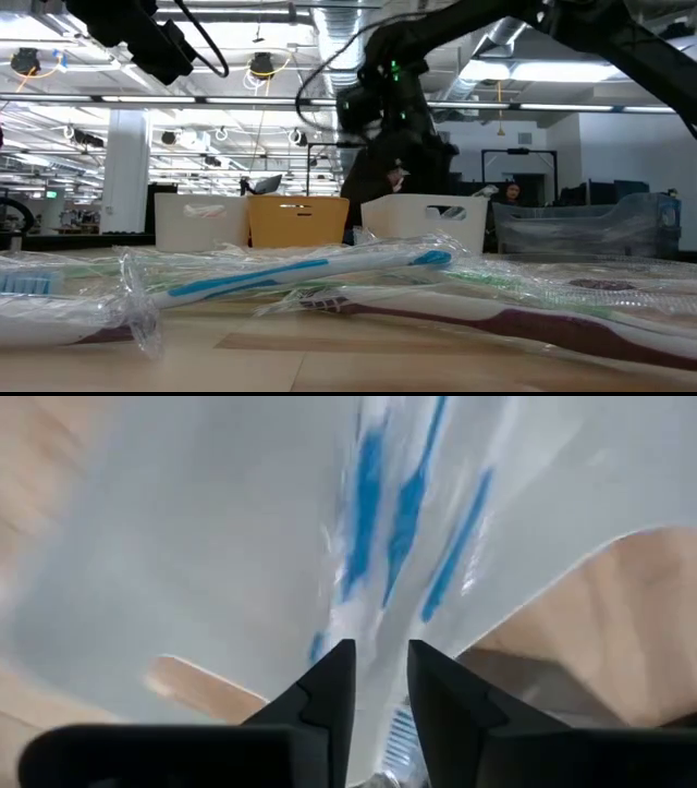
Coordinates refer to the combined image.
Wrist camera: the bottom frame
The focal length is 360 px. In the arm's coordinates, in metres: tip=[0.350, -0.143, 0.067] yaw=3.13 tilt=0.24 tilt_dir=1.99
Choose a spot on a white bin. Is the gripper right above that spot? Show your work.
White bin: at (218, 537)
Where the gripper would land: (354, 545)
Gap right in the picture ≈ -0.064 m
Gap up in the picture ≈ 0.005 m
Picture right, in the arm's axes = (cos(yaw), sin(yaw)) = (cos(3.13), sin(3.13)) = (-1.000, 0.012)
Picture up, in the arm's axes = (-sin(yaw), cos(yaw)) = (-0.012, -1.000)
Move = gap right · picture right + gap up · picture up = -0.064 · (-1.000, 0.012) + 0.005 · (-0.012, -1.000) = (0.064, -0.006) m
Goal = tip + move = (0.350, -0.143) + (0.064, -0.006) = (0.414, -0.149) m
Length of the move = √(0.064² + (-0.006)²) = 0.064 m
Lined up (within 0.02 m)? 0.064 ≥ 0.02, so no
